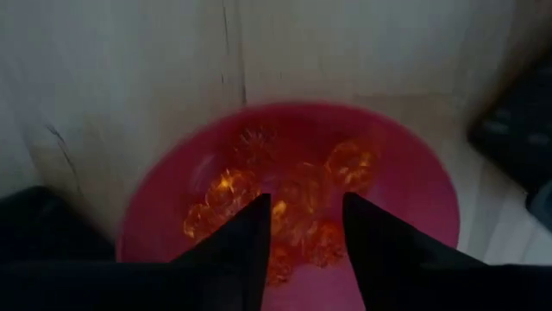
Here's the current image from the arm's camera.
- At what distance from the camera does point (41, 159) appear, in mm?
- Approx. 119 mm.
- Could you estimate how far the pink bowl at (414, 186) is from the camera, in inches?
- Approx. 5.0 in.
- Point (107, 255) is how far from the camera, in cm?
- Approx. 13.2 cm.
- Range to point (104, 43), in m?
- Approx. 0.105 m.
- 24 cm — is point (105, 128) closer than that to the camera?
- Yep.
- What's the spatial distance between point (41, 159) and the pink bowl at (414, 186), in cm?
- Approx. 16.4 cm.
